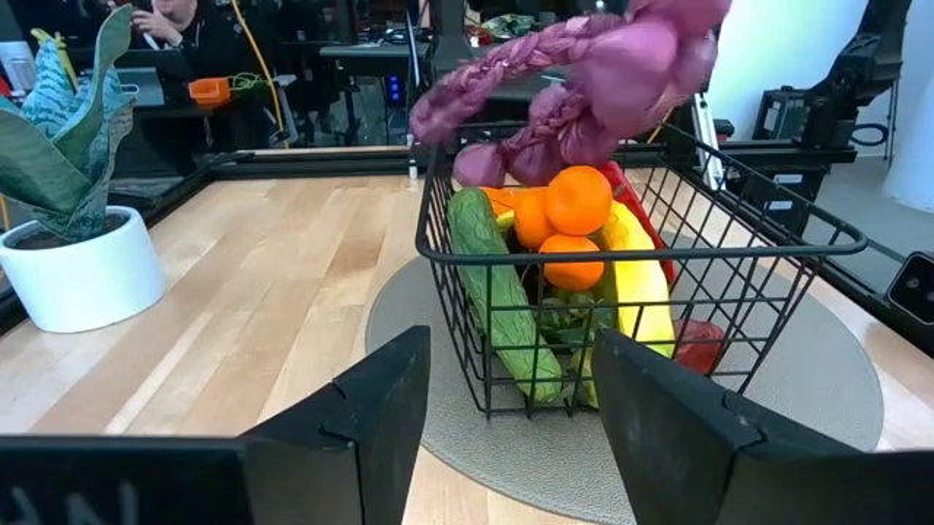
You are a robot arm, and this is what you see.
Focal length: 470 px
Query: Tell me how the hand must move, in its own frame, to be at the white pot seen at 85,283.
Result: 0.315 metres left, then 0.082 metres down, then 0.243 metres forward.
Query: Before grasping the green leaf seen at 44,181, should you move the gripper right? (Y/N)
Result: N.
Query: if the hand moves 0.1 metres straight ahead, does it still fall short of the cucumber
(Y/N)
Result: Y.
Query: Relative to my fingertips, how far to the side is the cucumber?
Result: 0.008 metres left.
